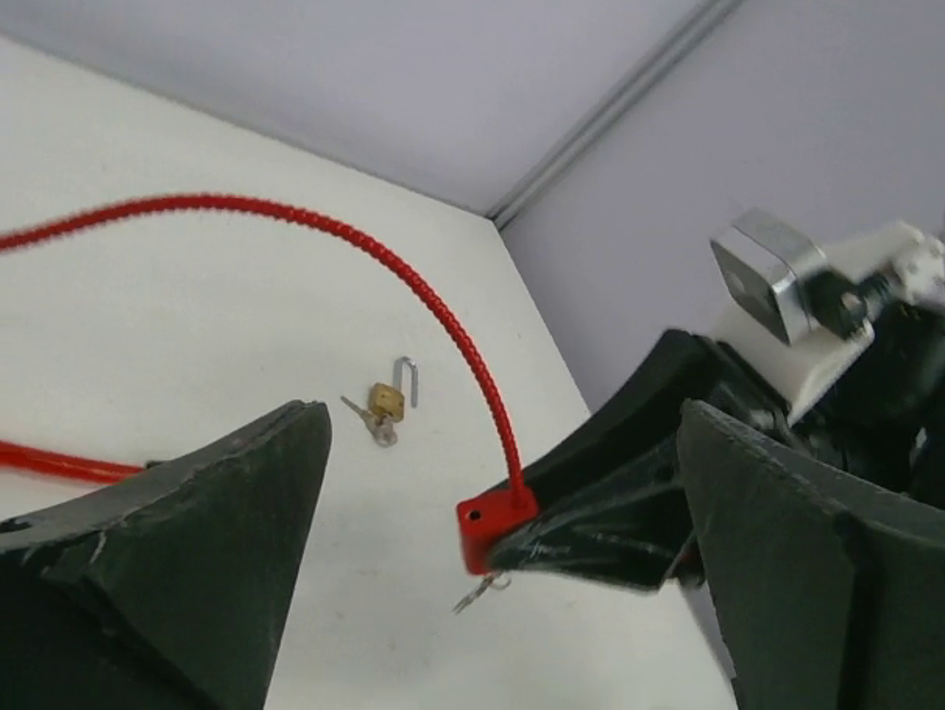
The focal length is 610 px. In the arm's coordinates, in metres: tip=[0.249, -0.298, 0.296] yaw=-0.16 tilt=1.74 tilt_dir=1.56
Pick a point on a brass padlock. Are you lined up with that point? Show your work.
Brass padlock: pixel (385, 401)
Spot straight below the gripper: below the picture
Error right in the picture ≈ 0.095 m
Error up in the picture ≈ 0.274 m
Picture right, in the arm's axes = (cos(yaw), sin(yaw)) = (cos(-0.16), sin(-0.16)) = (0.987, -0.159)
Picture up, in the arm's axes = (-sin(yaw), cos(yaw)) = (0.159, 0.987)
Move = error right * picture right + error up * picture up = 0.095 * (0.987, -0.159) + 0.274 * (0.159, 0.987) = (0.137, 0.255) m
Goal = tip + move = (0.249, -0.298) + (0.137, 0.255) = (0.386, -0.043) m
Distance to move = sqrt(0.137^2 + 0.255^2) = 0.289 m
Lined up (within 0.02 m)? 0.289 >= 0.02, so no
